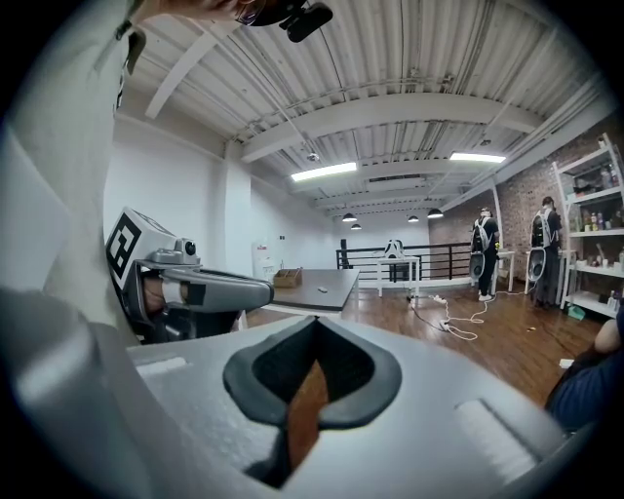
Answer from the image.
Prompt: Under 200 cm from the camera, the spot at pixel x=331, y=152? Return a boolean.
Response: false

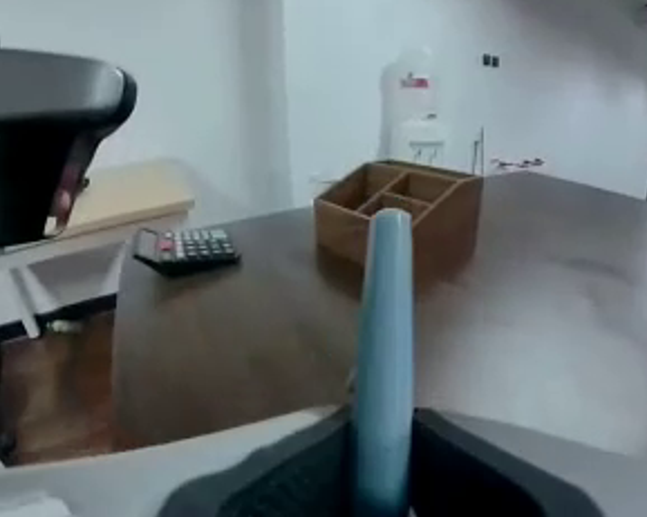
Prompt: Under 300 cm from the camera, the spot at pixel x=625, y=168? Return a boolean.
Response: false

